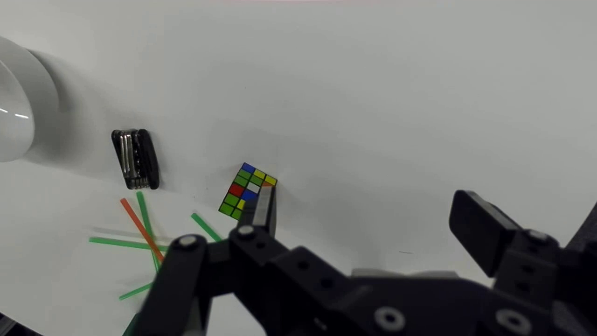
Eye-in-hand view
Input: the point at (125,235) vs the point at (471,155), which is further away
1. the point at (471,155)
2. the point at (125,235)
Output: 2
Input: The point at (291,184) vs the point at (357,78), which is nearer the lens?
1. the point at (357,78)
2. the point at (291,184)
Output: 1
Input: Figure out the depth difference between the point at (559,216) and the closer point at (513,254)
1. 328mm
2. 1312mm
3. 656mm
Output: 1
